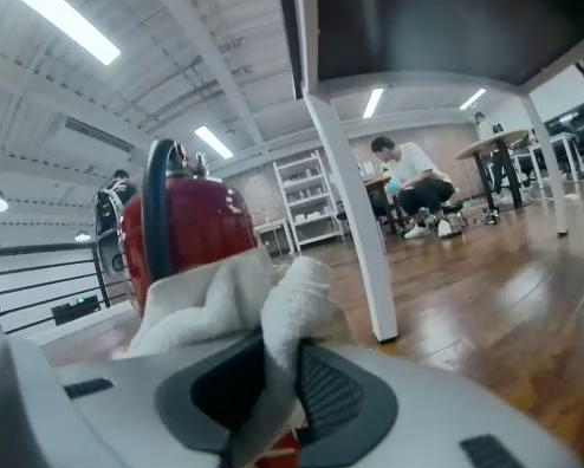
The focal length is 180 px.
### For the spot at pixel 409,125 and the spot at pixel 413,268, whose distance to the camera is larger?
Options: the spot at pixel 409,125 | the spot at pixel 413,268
the spot at pixel 409,125

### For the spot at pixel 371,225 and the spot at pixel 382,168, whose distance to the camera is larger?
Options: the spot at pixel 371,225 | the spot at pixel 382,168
the spot at pixel 382,168

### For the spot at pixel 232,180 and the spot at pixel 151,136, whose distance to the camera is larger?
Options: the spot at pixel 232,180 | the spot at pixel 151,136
the spot at pixel 232,180

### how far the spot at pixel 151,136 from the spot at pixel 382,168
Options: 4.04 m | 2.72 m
4.04 m

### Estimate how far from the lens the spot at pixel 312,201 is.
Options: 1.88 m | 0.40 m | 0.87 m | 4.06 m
4.06 m

